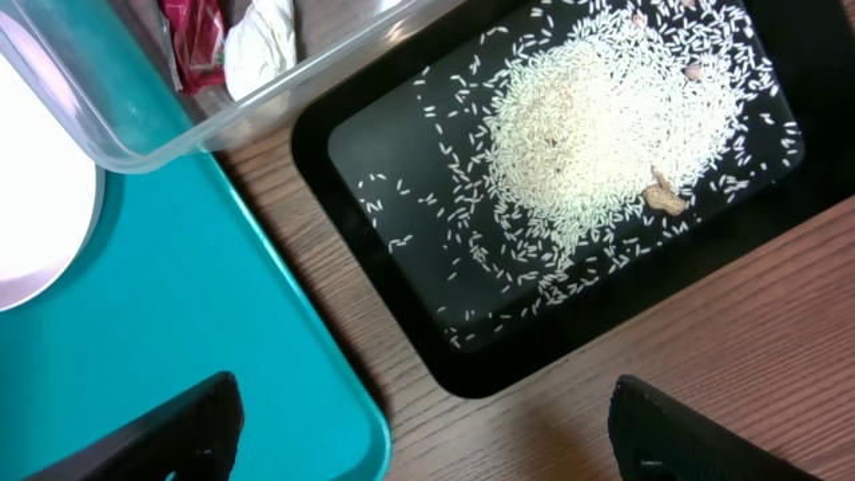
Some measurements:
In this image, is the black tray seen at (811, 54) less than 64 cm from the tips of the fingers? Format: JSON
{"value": true}
